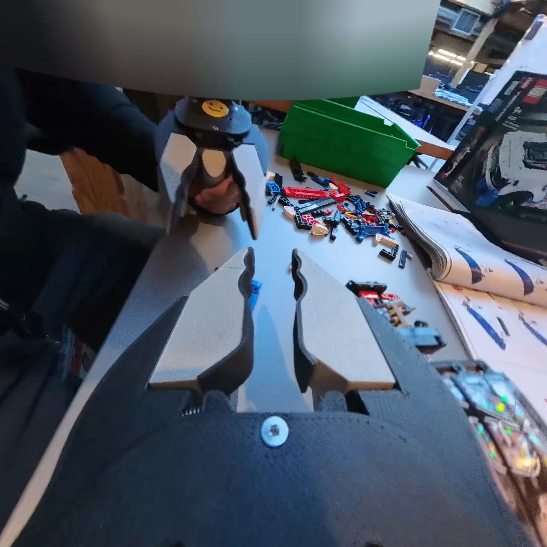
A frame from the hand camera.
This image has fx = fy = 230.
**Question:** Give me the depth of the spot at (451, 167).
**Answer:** approx. 0.655 m

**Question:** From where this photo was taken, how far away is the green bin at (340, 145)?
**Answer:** approx. 0.495 m

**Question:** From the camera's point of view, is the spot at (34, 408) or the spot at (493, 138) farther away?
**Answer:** the spot at (493, 138)

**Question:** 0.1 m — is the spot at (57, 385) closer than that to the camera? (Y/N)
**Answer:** N

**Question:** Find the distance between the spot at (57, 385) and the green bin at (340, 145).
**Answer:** approx. 0.590 m

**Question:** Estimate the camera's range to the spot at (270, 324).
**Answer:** approx. 0.222 m

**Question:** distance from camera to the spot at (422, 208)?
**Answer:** approx. 0.499 m

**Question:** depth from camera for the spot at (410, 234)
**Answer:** approx. 0.410 m

